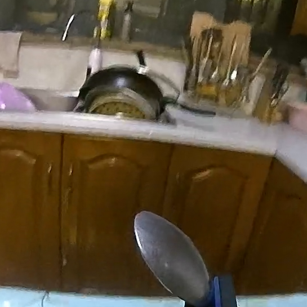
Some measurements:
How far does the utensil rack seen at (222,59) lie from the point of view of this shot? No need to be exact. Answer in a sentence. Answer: The camera is 149 centimeters from the utensil rack seen at (222,59).
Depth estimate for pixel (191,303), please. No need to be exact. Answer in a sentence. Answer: It's 11 centimeters away.
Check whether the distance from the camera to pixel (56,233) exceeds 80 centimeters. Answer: yes
